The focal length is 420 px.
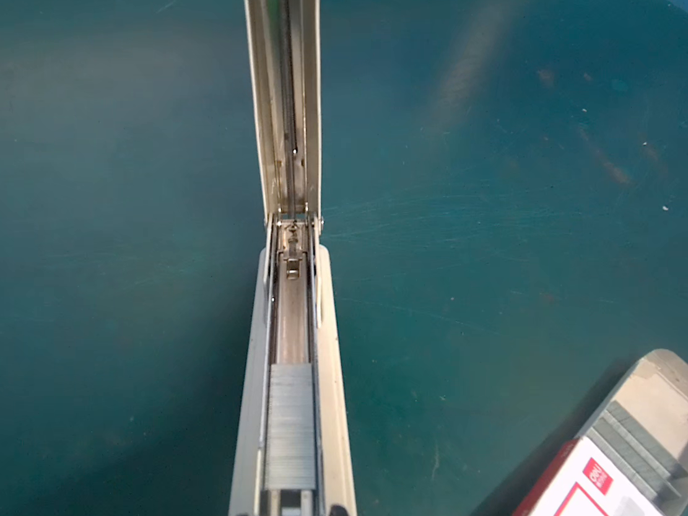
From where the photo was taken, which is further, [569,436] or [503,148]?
[503,148]

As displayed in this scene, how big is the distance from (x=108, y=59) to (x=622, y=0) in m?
0.508

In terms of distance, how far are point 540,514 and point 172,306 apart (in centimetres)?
15.2

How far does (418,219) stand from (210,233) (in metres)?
0.110

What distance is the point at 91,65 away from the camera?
0.748ft

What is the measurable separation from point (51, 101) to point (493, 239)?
247 millimetres

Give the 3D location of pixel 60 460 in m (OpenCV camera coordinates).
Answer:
(-0.094, 0.063, 0.123)

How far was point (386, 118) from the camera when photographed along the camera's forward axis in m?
0.272

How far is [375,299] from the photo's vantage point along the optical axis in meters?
0.194

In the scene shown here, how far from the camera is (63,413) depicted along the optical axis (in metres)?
0.131

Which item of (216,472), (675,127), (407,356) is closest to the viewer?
(216,472)

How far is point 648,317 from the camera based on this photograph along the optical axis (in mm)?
236

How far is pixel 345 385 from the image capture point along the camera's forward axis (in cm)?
16.7

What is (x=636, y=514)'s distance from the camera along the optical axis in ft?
0.539

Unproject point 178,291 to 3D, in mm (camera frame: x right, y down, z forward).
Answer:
(-71, 14, 168)

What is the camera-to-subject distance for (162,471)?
13.1 cm

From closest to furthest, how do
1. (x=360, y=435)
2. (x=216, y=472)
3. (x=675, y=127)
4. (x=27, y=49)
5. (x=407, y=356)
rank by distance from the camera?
1. (x=216, y=472)
2. (x=360, y=435)
3. (x=407, y=356)
4. (x=27, y=49)
5. (x=675, y=127)

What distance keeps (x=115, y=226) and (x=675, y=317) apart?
0.929ft

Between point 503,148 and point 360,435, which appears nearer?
point 360,435

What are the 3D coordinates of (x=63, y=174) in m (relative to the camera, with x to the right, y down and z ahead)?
(-0.135, -0.037, 0.183)

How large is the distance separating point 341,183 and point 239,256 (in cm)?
7.3

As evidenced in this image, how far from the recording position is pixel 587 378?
0.204m

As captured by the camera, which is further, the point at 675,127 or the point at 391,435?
the point at 675,127
